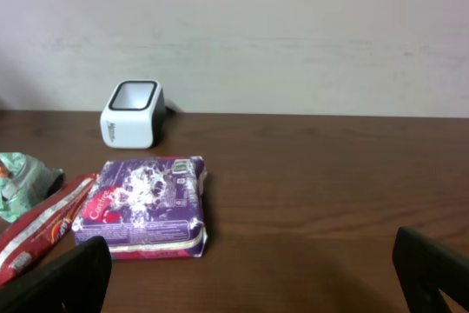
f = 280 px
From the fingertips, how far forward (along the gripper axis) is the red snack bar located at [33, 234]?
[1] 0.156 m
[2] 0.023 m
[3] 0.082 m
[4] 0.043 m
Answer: 1
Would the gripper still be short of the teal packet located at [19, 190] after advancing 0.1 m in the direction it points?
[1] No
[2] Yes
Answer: 2
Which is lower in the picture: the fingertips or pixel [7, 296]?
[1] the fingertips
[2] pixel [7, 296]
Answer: 2
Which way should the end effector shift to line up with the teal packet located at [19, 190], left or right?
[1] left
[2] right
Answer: 1
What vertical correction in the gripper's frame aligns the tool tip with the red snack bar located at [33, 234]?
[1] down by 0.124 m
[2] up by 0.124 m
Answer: 1
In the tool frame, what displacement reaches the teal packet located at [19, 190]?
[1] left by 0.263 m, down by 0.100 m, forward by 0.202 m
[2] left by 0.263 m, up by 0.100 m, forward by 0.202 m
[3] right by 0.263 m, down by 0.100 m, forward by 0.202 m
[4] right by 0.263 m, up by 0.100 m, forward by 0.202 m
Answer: 1
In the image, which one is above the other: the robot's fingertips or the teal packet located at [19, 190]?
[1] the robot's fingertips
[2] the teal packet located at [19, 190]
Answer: 2
